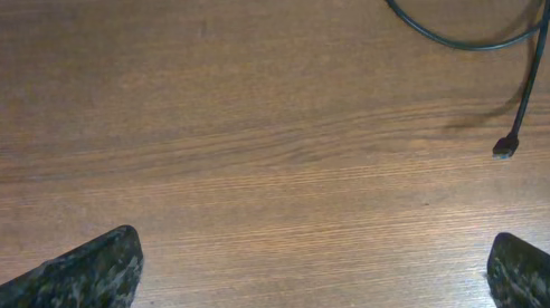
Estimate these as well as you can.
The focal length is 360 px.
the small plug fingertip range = 294 millimetres
